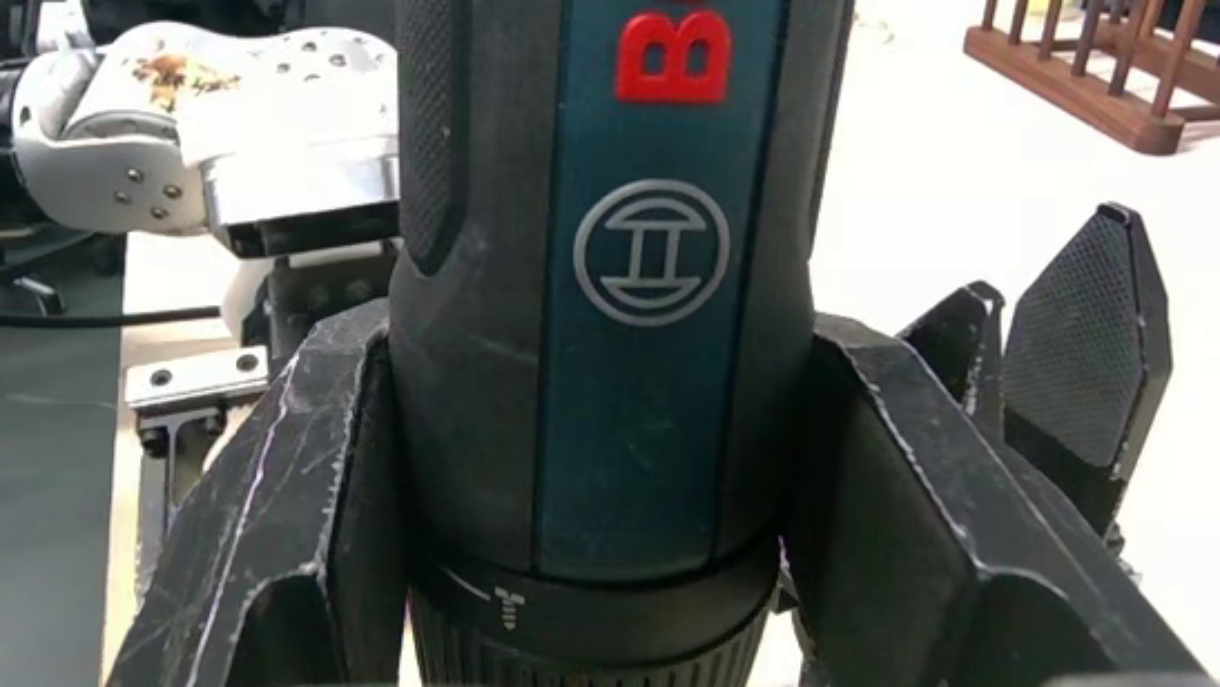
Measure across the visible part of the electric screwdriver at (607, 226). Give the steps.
Real span ≈ 3.2 cm
Edge pixels: (403, 221), (811, 232)
Span in pixels = √((811 - 403)² + (232 - 221)²) = 408 px
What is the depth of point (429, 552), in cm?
8.0
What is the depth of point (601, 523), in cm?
7.2
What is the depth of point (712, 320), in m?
0.067
